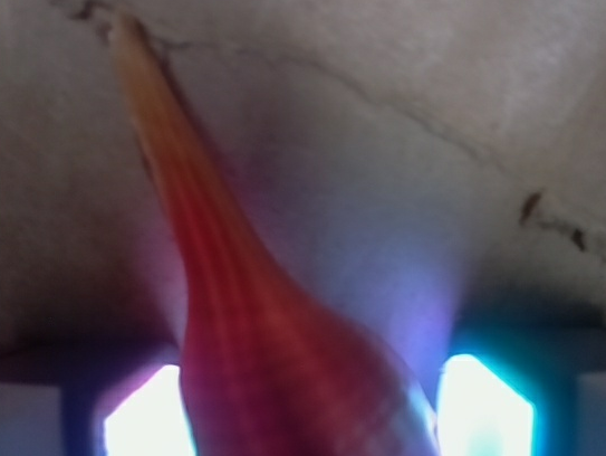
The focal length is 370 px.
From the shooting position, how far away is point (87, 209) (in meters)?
0.06

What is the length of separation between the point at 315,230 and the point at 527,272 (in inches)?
1.67

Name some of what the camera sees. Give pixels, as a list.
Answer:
- shell (277, 383)

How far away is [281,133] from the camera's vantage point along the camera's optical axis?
0.06m

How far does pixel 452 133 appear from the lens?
2.42 inches

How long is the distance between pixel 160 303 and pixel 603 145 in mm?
83

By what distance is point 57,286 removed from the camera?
0.211 feet

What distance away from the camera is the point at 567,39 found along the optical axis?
0.05 metres

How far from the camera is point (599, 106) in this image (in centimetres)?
5.9

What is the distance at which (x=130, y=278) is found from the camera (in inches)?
2.49

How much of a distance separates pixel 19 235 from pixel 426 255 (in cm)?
7.2

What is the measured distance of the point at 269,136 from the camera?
0.06 m

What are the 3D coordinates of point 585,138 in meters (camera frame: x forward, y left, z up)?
(0.062, -0.050, 0.016)

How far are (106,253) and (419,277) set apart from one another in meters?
0.06

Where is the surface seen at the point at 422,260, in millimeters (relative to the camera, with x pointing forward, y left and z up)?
(68, -22, -6)
